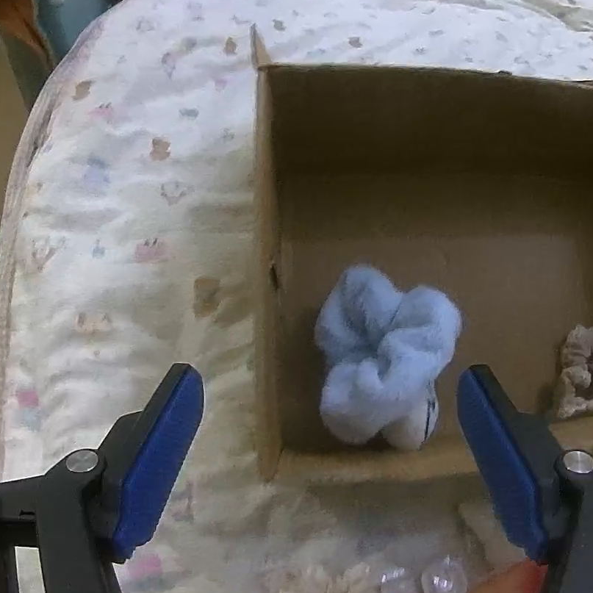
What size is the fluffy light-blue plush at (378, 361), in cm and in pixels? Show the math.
Actual size ≈ 7.9 cm
Endpoints: (357, 445), (397, 290)
Apparent size = sqrt((397 - 357)^2 + (445 - 290)^2) = 160 px
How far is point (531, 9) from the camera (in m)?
0.708
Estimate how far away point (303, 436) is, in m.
0.234
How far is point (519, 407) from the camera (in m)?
0.249
